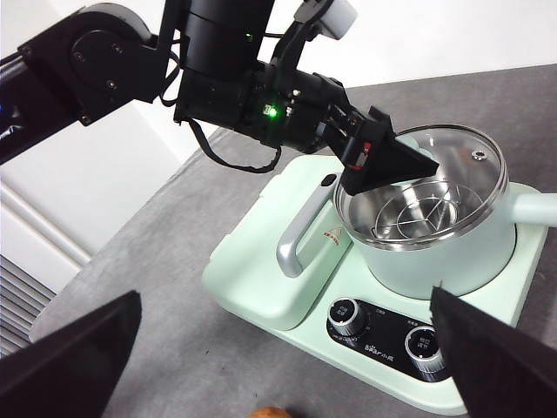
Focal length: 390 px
### What is the distance that the fingertips are from the pot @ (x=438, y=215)? (in mm)
300 millimeters.

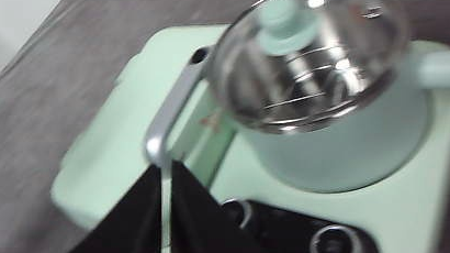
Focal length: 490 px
### What is the distance that the fingertips are from the lid? (in mm)
287 millimeters.

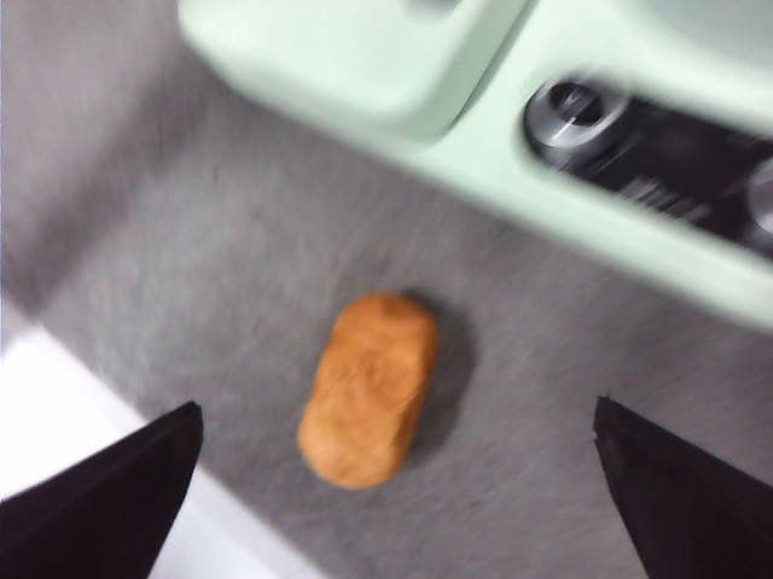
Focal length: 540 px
### What is the distance that the fingertips are from the potato? (in mm)
121 millimeters.

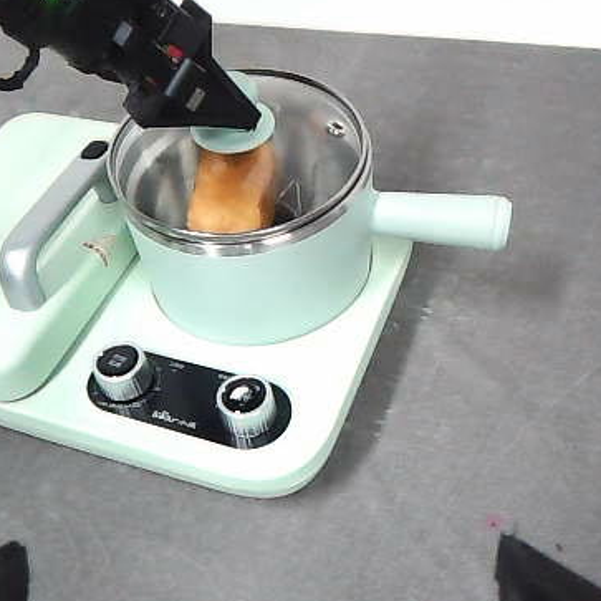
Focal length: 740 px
### What is the distance that the fingertips are from the lid @ (x=320, y=138)? (in mm)
395 millimeters.

